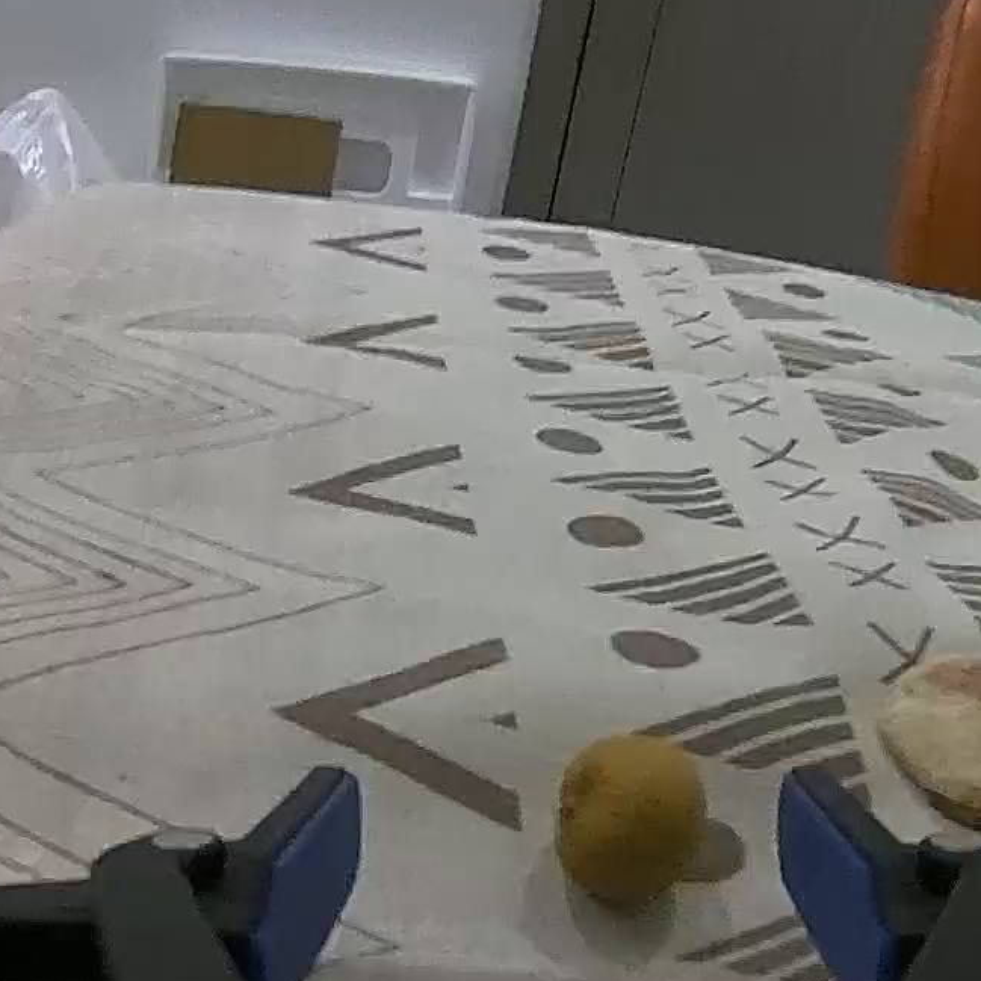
Can you estimate how wide the small round yellow-brown fruit actually is? I need it in centimeters.
2.3 cm

what depth is the small round yellow-brown fruit at
I need it in centimeters.
17.6 cm

